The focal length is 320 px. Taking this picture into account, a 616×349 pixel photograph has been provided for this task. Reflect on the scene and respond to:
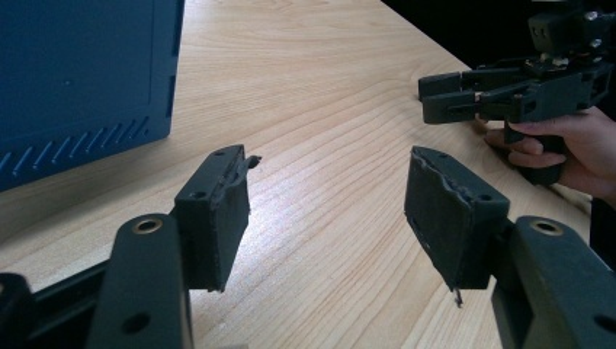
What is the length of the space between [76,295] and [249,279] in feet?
0.27

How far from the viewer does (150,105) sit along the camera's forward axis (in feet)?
0.49

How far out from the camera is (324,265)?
161 mm

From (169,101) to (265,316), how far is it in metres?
0.11

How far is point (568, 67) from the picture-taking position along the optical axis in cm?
24.6

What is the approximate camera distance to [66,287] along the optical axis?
0.206 ft

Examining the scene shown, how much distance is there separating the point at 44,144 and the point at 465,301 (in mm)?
220

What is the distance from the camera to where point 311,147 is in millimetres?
216

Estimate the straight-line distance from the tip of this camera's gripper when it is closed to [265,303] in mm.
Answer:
67

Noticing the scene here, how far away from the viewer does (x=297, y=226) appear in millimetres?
170

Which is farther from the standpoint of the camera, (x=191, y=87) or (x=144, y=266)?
(x=191, y=87)

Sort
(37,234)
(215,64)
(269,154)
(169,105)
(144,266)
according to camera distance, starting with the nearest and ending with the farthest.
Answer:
(144,266)
(37,234)
(169,105)
(269,154)
(215,64)

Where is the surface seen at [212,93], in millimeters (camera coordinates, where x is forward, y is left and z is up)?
(212, 64, 54)

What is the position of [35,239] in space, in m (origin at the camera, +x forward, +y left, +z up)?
(0.120, 0.105, -0.025)

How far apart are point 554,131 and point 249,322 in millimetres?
278

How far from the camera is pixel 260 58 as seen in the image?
0.26m

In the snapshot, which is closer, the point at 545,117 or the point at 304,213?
the point at 304,213

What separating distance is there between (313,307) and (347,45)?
290 mm

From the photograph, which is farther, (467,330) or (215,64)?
(215,64)

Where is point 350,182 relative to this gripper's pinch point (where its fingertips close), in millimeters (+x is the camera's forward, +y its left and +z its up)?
(96, -18, -3)

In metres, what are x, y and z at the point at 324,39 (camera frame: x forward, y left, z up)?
(0.335, -0.018, 0.143)

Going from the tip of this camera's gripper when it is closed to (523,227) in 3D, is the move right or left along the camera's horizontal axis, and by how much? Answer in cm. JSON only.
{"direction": "right", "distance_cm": 3.7}

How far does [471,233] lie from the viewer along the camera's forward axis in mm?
75

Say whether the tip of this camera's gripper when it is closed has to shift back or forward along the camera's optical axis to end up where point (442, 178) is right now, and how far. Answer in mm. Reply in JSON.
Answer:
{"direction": "back", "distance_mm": 25}

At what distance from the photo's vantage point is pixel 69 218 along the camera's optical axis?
5.07 inches

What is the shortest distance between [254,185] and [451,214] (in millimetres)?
116

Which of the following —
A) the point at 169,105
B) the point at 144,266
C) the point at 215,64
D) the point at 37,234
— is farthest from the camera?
the point at 215,64
